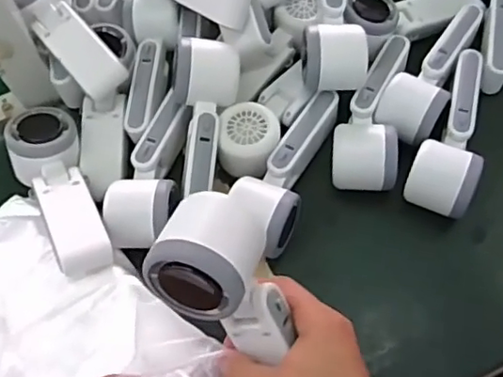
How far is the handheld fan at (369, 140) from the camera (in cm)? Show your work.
Opposite edges: (392, 35), (376, 191)
Physical span ≈ 14.5 cm
Span in pixels = √((392 − 376)² + (191 − 35)²) = 157 px
Focal length ≈ 590 px
Depth = focal length × physical span ÷ span in pixels = 590 × 14.5 ÷ 157 = 54.5 cm
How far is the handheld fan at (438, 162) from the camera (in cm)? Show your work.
Opposite edges: (480, 53), (418, 206)
Physical span ≈ 15.0 cm
Span in pixels = √((480 − 418)² + (206 − 53)²) = 165 px
Depth = focal length × physical span ÷ span in pixels = 590 × 15.0 ÷ 165 = 53.6 cm
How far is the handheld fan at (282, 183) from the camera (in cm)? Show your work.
Opposite edges: (330, 91), (266, 257)
Physical span ≈ 15.7 cm
Span in pixels = √((330 − 266)² + (257 − 91)²) = 178 px
Depth = focal length × physical span ÷ span in pixels = 590 × 15.7 ÷ 178 = 52.0 cm
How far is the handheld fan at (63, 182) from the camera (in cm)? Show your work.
Opposite edges: (32, 109), (84, 276)
Physical span ≈ 14.8 cm
Span in pixels = √((84 − 32)² + (276 − 109)²) = 175 px
Depth = focal length × physical span ÷ span in pixels = 590 × 14.8 ÷ 175 = 49.9 cm
